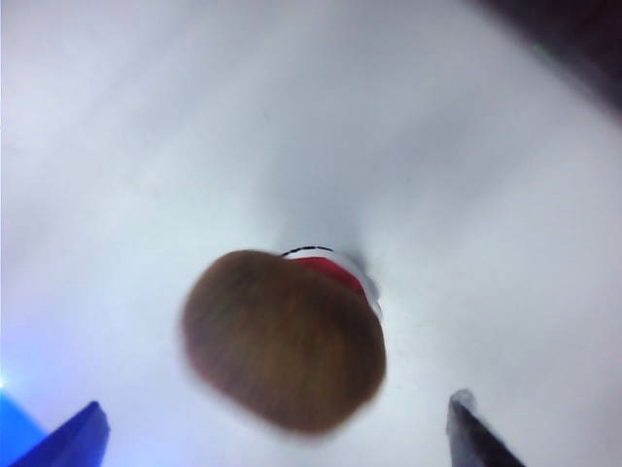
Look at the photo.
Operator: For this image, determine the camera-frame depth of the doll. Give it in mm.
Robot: About 195 mm
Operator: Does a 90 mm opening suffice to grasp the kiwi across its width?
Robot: Yes
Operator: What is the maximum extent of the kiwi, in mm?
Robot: About 68 mm
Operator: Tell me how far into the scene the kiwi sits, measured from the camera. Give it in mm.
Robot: About 131 mm
